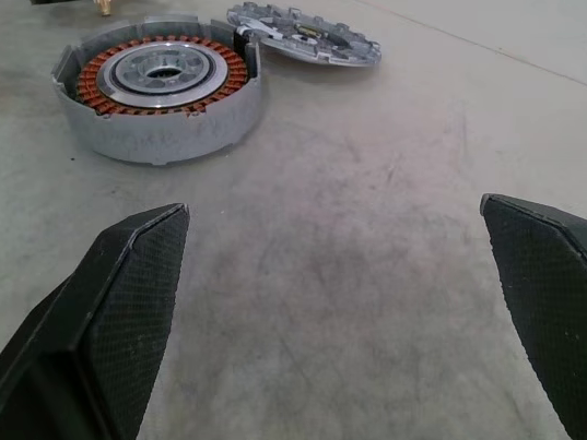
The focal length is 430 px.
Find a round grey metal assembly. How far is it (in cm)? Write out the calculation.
Position in the image: (308, 38)
Edges: (228, 12), (380, 60)
Size in pixels = √((380 - 228)² + (60 - 12)²) = 159 px
True size ≈ 9.3 cm
Distance = focal length · true size / size in pixels = 430 · 9.3 / 159 = 25.2 cm
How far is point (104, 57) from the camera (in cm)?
21.3
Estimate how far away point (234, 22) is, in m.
0.248
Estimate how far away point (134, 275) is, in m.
0.071
